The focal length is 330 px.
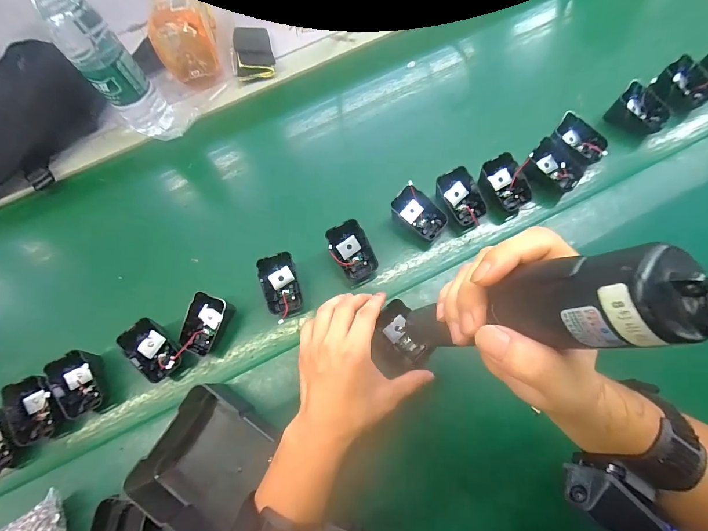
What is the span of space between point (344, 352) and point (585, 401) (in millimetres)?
174

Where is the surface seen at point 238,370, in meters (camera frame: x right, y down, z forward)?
(-0.139, 0.125, 0.393)

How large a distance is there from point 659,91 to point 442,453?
1.824ft

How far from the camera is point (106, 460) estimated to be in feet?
1.18

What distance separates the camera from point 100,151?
51.5 centimetres

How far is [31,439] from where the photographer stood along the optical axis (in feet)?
1.19

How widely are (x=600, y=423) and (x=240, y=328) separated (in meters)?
0.36

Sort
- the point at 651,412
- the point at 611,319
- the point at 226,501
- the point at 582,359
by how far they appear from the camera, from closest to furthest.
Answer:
1. the point at 611,319
2. the point at 582,359
3. the point at 651,412
4. the point at 226,501

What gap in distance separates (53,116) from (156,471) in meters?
0.62

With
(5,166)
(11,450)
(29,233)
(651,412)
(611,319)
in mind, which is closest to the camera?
(611,319)

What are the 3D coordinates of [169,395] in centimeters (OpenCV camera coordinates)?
(-21.6, 15.2, 38.6)

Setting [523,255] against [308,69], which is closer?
[523,255]

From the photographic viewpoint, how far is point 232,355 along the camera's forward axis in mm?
399

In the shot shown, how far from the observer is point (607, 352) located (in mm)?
988

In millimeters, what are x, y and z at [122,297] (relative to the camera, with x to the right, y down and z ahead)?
(-469, 64, 665)

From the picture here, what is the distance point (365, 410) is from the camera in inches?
11.33

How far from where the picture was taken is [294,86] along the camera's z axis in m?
0.55

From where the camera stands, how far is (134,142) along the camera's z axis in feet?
1.69

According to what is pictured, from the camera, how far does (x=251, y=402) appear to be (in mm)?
363

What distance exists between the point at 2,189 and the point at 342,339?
23.01 inches

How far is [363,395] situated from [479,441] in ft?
0.51

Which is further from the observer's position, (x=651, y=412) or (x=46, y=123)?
(x=46, y=123)

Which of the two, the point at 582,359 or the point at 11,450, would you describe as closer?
the point at 582,359
